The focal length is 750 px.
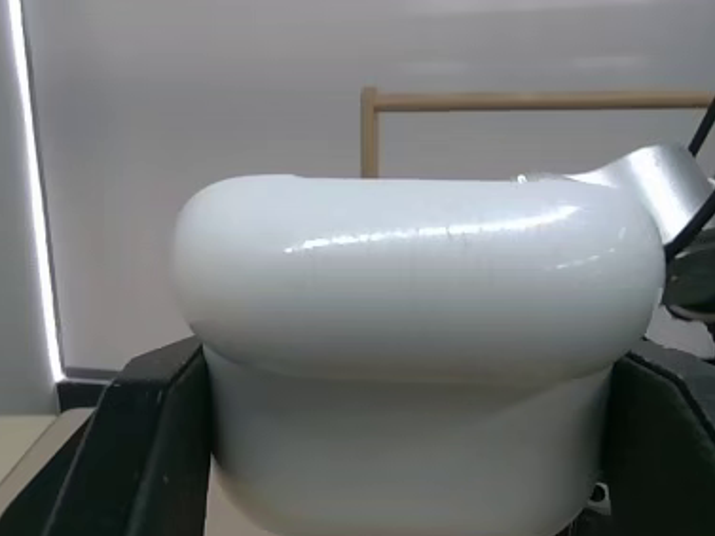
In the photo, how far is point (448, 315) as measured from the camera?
7.7 centimetres

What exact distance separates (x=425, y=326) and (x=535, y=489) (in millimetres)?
28

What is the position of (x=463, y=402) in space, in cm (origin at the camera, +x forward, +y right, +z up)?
(8.6, 1.2, -1.6)

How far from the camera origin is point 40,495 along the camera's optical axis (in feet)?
0.213

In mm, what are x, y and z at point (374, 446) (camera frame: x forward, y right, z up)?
(89, 2, -22)

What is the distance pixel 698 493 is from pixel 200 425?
0.055 meters

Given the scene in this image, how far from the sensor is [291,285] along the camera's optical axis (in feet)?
0.253

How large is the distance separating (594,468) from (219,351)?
50mm

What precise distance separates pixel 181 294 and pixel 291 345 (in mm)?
14

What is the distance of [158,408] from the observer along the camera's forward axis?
0.257 feet

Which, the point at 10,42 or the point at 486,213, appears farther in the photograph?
the point at 10,42

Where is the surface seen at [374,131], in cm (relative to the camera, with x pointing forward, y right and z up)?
(94.0, 2.1, 16.7)

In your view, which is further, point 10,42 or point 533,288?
point 10,42

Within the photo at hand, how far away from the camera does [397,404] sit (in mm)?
87

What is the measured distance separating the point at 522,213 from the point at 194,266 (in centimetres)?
3.5

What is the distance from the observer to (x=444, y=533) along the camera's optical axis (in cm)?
9.2

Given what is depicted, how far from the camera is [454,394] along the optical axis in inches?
3.39

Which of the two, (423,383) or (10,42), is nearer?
(423,383)

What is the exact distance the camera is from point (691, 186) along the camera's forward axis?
0.323m

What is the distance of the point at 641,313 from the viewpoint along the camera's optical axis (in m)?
0.079
